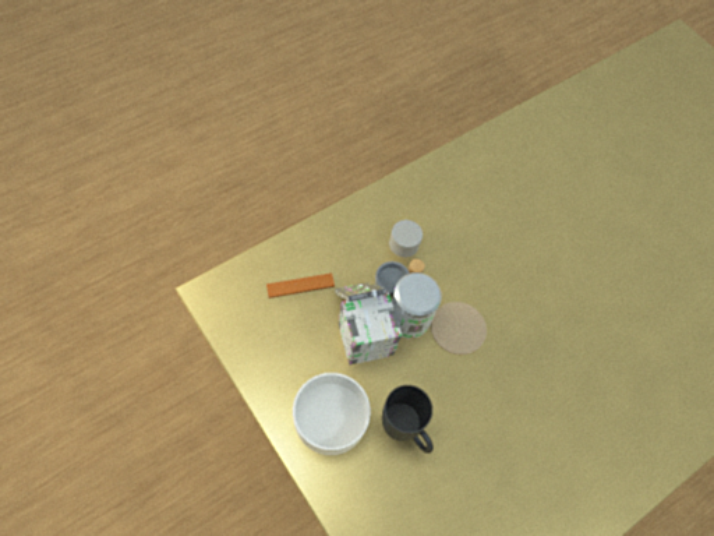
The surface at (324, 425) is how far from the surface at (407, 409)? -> around 5.4 in
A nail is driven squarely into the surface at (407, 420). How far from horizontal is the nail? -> around 90°
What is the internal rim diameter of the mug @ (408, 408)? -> around 2.8 in
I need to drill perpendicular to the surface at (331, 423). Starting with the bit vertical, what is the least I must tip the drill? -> around 0°
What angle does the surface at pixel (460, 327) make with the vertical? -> around 90°
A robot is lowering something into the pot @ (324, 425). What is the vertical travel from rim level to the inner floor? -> around 1.8 in
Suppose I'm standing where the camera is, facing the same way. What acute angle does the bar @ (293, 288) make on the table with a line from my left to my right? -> around 13°
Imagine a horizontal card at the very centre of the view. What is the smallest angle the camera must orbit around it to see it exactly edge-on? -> around 63°
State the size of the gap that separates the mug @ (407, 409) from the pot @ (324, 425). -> around 0.7 in
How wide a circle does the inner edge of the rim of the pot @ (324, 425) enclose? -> around 4.4 in
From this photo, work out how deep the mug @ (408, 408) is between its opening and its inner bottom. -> around 3.3 in
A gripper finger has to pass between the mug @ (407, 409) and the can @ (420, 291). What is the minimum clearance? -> around 4.2 in
